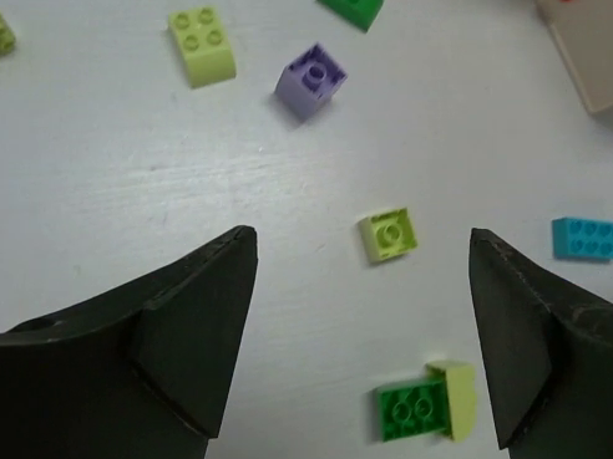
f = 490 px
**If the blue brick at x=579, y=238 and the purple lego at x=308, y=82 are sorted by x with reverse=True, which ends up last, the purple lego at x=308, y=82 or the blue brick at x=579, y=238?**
the purple lego

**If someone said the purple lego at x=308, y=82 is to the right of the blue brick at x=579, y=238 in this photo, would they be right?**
no

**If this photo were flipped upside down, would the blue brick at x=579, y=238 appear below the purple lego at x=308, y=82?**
no

